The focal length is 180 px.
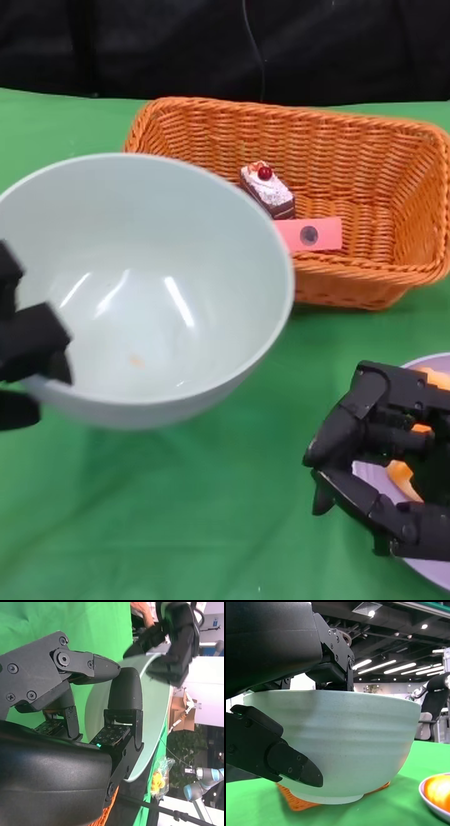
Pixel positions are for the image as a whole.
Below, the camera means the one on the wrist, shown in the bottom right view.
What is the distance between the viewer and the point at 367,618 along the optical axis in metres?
4.389

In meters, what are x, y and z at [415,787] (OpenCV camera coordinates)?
(0.168, 0.159, 0.405)

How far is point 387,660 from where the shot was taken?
6.315 m

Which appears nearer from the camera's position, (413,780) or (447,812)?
(447,812)

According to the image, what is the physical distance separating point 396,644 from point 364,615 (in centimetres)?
216.9

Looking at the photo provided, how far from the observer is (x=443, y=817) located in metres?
0.282

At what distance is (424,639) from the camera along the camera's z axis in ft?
18.604

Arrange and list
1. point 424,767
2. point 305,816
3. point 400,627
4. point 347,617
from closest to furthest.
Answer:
point 305,816, point 424,767, point 347,617, point 400,627

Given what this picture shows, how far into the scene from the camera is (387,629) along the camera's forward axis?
515.6 cm

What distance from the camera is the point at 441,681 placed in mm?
1995

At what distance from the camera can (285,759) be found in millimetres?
84

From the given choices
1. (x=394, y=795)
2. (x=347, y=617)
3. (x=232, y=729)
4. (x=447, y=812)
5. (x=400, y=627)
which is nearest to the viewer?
(x=232, y=729)

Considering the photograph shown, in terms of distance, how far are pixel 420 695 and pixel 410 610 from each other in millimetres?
3641

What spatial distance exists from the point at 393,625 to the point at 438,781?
525.9 centimetres

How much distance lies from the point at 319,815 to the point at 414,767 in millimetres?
328

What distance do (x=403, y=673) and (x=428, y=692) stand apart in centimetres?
466.3

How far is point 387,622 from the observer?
4.644m

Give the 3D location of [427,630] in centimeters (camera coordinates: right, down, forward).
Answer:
(246.8, -230.7, 516.6)

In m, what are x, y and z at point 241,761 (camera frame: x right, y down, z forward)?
(-0.037, 0.018, 0.068)

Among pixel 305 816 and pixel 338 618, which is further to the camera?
pixel 338 618

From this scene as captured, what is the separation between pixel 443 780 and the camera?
1.042 feet

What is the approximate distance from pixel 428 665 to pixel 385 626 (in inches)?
95.74

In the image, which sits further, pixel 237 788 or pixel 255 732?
pixel 237 788
